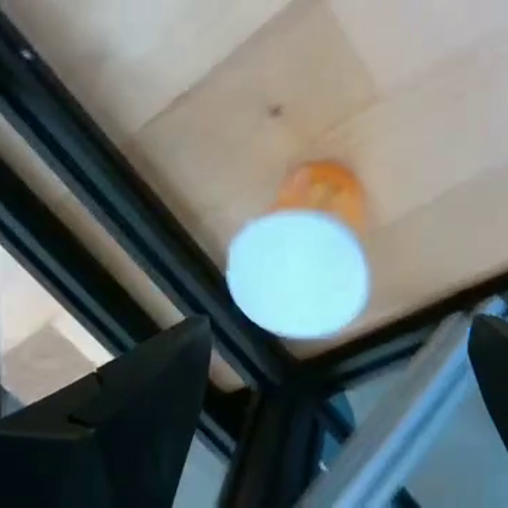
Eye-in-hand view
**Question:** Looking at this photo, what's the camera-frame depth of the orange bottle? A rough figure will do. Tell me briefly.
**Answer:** Estimated at 0.14 m.

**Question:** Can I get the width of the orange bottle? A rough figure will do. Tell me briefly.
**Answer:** Close to 0.04 m.

